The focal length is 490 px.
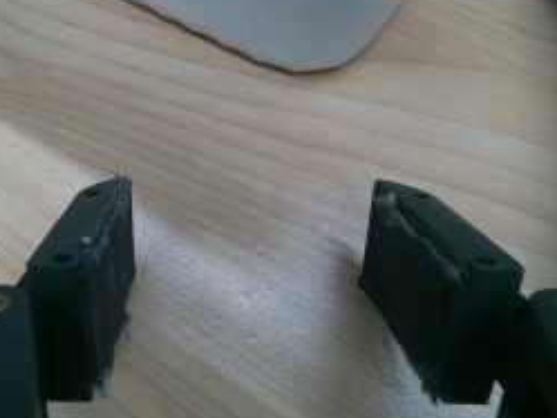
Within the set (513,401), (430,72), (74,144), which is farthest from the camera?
(430,72)

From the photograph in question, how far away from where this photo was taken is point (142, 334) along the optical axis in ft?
0.325

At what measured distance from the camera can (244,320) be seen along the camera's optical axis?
0.104 m

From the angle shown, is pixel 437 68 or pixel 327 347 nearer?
pixel 327 347

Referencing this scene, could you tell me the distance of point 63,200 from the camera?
4.38 inches

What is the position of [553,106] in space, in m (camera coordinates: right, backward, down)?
(0.075, -0.144, -0.028)

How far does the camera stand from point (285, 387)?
0.322ft

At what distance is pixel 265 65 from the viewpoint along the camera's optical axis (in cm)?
13.9

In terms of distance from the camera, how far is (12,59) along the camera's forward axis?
0.130m

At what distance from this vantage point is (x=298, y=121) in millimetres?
131

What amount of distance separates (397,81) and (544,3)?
64mm

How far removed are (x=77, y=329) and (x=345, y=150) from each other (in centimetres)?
8.4

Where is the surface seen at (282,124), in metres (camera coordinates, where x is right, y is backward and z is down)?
(0.001, -0.130, -0.023)

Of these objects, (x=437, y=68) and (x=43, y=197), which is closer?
(x=43, y=197)

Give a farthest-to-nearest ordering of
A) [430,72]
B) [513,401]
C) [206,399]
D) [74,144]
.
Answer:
[430,72] > [74,144] > [206,399] > [513,401]

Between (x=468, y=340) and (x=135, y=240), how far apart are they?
0.230ft

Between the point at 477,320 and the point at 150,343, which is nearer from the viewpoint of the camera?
the point at 477,320

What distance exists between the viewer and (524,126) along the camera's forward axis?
139mm

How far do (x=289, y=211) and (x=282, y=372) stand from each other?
0.122 ft

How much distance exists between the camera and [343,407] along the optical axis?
0.322 ft

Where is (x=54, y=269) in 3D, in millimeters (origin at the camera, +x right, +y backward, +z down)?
(-30, -63, 8)

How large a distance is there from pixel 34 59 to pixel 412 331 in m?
0.121

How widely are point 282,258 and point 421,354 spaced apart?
0.039m
